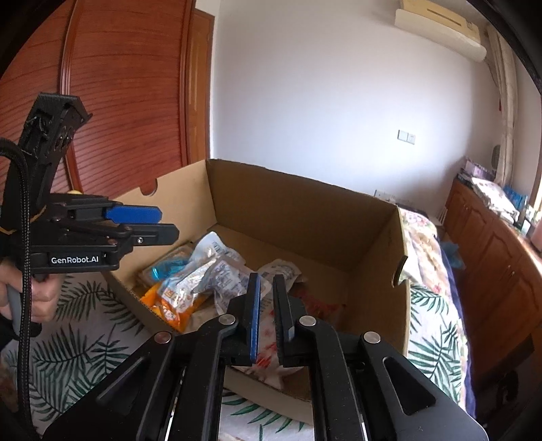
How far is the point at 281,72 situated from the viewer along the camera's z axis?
1488 mm

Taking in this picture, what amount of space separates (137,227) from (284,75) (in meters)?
1.911

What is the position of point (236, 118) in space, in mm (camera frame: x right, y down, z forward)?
(-284, -1055, 1884)

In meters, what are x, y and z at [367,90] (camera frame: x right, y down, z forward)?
(0.838, -1.102, 1.305)

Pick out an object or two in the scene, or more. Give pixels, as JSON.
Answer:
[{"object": "pouch", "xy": [268, 353]}, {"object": "palm-print bedspread", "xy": [85, 343]}]

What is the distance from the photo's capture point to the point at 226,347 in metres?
0.068

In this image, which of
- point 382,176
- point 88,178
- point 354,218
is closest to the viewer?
point 354,218

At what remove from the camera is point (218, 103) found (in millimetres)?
1855

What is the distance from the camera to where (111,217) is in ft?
0.515

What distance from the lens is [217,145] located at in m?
2.120

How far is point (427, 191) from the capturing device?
147.2 cm

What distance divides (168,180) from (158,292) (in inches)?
5.96

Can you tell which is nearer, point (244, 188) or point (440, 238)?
point (244, 188)

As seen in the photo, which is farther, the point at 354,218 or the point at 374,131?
the point at 374,131

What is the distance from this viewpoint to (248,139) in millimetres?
1952

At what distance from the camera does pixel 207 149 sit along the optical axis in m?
2.071

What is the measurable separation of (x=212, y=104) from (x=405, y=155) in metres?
1.942

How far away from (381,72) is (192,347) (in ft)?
6.418
